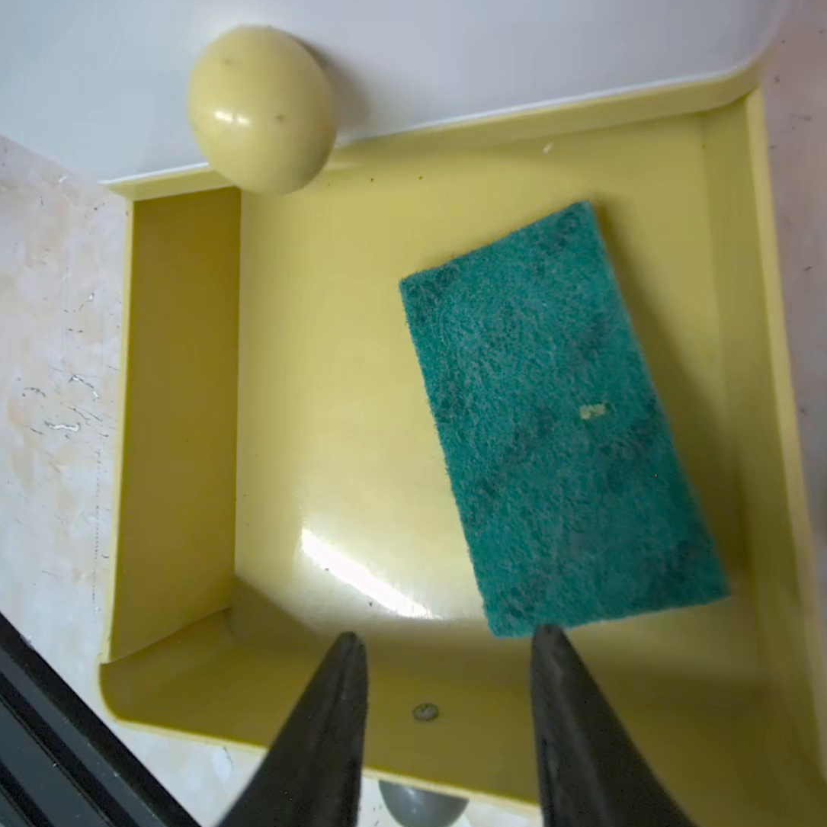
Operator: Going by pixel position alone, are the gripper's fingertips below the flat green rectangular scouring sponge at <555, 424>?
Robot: Yes.
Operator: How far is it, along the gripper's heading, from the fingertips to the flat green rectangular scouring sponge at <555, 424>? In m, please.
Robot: Approximately 0.072 m.
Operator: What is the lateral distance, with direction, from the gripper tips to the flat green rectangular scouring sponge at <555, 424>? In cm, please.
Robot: 3.2 cm to the right to line up with the flat green rectangular scouring sponge at <555, 424>.
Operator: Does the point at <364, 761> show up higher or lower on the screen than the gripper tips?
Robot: The point at <364, 761> is lower in the image.
